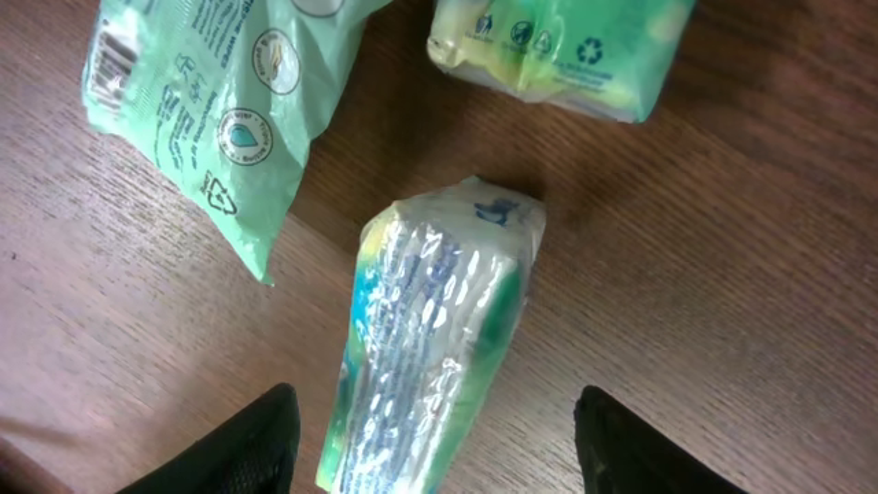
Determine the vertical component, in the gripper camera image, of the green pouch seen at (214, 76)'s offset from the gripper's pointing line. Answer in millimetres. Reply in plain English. That's 64 mm up, gripper frame.
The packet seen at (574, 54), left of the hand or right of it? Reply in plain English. Right, as far as I can tell.
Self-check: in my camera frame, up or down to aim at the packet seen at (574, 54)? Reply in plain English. Up from the camera's view.
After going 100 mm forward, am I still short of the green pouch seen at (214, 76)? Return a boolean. false
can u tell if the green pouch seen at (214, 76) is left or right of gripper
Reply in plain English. Going by the photo, left.
